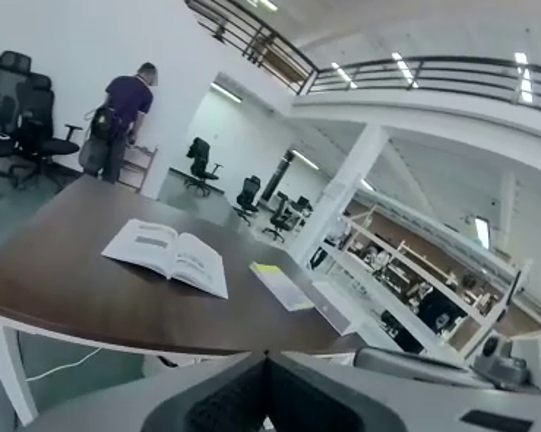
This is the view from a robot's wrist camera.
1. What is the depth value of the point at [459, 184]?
Around 122.9 in
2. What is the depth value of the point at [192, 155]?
Around 185.6 in
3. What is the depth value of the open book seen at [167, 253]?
Around 23.8 in
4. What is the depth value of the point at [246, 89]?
Around 166.4 in
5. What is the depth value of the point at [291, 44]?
Around 158.5 in
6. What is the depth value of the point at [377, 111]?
Around 112.0 in
